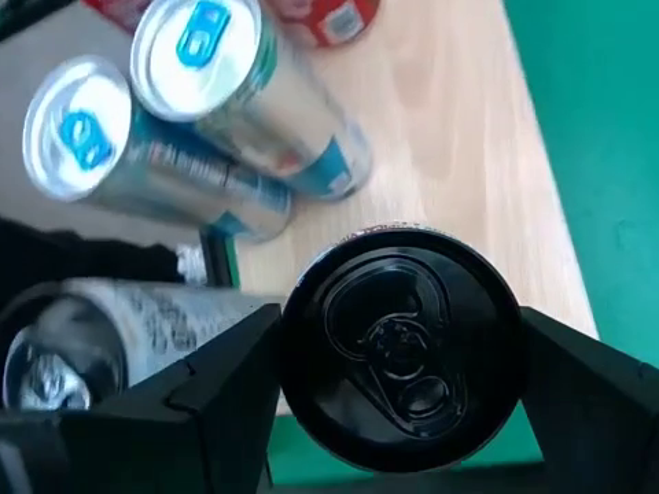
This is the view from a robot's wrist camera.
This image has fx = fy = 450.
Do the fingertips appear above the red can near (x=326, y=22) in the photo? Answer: no
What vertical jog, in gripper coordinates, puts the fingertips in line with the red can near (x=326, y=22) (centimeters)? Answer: 8.7 up
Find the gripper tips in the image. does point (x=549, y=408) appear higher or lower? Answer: lower
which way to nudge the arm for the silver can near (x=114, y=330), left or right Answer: left
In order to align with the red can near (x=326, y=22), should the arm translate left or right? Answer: left
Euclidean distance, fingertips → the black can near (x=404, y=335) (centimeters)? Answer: 1.2
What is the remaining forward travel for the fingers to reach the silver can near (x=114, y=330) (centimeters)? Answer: 1.3
